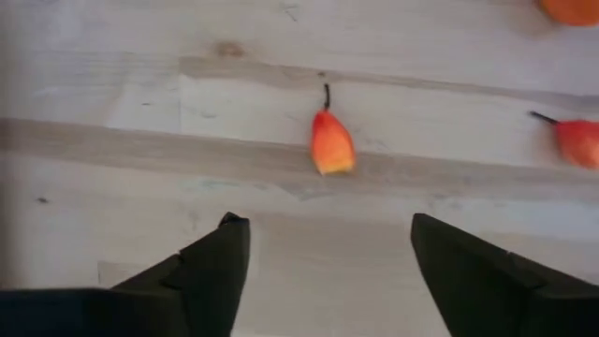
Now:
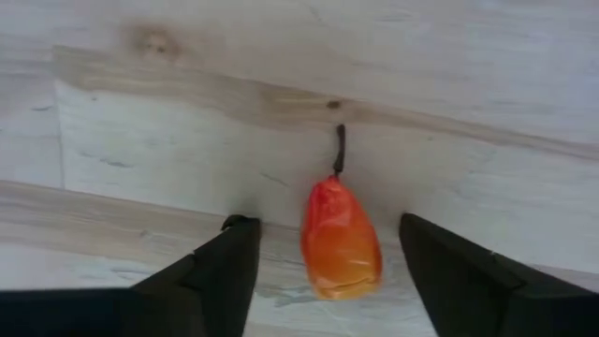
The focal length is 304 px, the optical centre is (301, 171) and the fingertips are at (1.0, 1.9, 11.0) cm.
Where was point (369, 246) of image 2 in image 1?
[346, 143]
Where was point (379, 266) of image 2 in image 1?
[353, 155]
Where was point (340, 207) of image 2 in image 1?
[329, 122]
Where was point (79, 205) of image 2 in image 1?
[186, 143]
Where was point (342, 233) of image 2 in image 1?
[331, 135]
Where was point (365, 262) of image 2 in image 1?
[344, 152]
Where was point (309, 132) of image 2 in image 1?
[311, 90]
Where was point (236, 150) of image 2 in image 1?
[272, 103]
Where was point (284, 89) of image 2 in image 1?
[295, 68]
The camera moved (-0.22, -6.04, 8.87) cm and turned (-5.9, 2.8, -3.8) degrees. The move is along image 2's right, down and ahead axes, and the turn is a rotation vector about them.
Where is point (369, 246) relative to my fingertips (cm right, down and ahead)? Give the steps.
In image 1: (346, 143)
Lens distortion: small
With the camera's turn undone = (346, 143) rotated by (5.9, -2.8, 3.8) degrees = (334, 114)
Parallax in y = 114 - 246 = -132 px
Pixels from centre = 114 - 171 = -57 px
Depth = (focal length * move down - pixels from centre * move ahead) / parallax = (304 * (-6.04) - (-57) * 8.87) / (-132) = (-1836.16 - (-505.59)) / (-132) = -1330.57 / (-132) = 10.1 cm
Right of the camera = (x - centre x) * depth / focal length = (369 - 301) * 10.1 / 304 = 2.3 cm
Down from the camera = (y - centre y) * depth / focal length = (246 - 171) * 10.1 / 304 = 2.5 cm
Offset = (right, down, depth) - fingertips = (2.3, 2.5, 10.1) - (1.0, 1.9, 11.0) = (1.3, 0.6, -0.9) cm
Would the fingertips close on that exact spot? yes
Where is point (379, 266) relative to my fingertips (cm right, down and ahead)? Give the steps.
In image 1: (353, 155)
Lens distortion: small
With the camera's turn undone = (353, 155) rotated by (5.9, -2.8, 3.8) degrees = (340, 127)
Parallax in y = 127 - 266 = -139 px
Pixels from centre = 127 - 171 = -44 px
Depth = (focal length * move down - pixels from centre * move ahead) / parallax = (304 * (-6.04) - (-44) * 8.87) / (-139) = (-1836.16 - (-390.28)) / (-139) = -1445.88 / (-139) = 10.4 cm
Right of the camera = (x - centre x) * depth / focal length = (379 - 301) * 10.4 / 304 = 2.7 cm
Down from the camera = (y - centre y) * depth / focal length = (266 - 171) * 10.4 / 304 = 3.2 cm
Offset = (right, down, depth) - fingertips = (2.7, 3.2, 10.4) - (1.0, 1.9, 11.0) = (1.7, 1.3, -0.6) cm
Would the fingertips close on that exact spot? maybe
